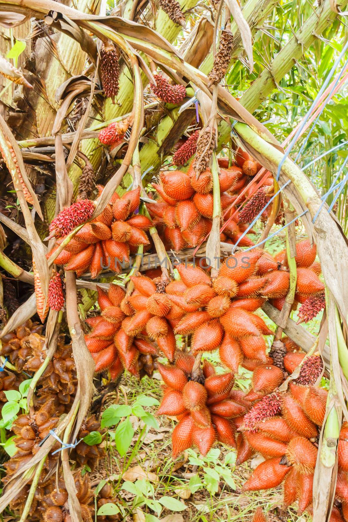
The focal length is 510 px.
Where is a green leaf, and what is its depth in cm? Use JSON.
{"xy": [123, 436], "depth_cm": 94.8}
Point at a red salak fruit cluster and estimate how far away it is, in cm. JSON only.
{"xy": [193, 206], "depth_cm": 78.9}
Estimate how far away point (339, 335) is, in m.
0.607
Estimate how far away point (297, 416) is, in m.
0.661
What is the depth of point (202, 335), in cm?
70.0
